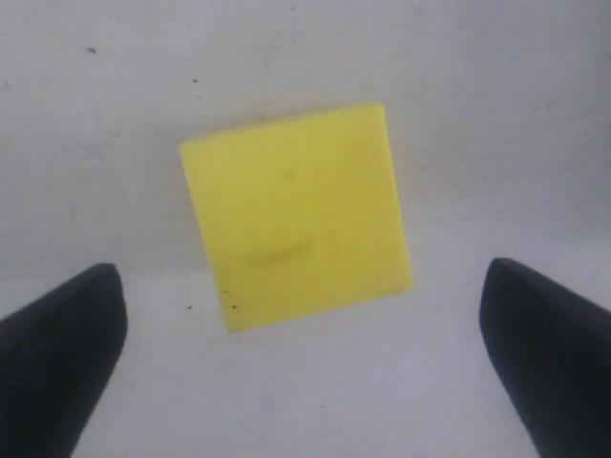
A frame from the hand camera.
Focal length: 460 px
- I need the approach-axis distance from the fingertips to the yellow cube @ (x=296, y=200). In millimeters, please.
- Around 21 mm forward.
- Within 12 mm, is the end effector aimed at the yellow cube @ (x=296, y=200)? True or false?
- false
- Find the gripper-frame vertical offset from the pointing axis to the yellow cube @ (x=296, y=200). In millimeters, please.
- Go 25 mm up.
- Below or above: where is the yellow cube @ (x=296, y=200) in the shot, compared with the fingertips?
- The yellow cube @ (x=296, y=200) appears above the fingertips in the shot.
